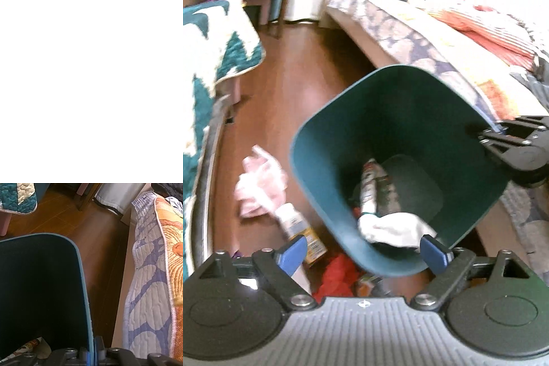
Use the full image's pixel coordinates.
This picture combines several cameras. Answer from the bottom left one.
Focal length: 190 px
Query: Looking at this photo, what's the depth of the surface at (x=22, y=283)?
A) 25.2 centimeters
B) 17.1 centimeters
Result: A
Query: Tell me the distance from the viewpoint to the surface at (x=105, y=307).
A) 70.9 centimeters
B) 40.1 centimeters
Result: A
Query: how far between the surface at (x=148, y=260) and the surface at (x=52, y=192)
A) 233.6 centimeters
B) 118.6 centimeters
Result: B
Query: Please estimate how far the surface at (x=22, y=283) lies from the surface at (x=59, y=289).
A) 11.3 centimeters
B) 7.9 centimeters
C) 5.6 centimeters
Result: C
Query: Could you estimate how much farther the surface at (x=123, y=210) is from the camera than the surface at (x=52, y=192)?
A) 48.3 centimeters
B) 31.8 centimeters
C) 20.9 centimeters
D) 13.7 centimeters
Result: B
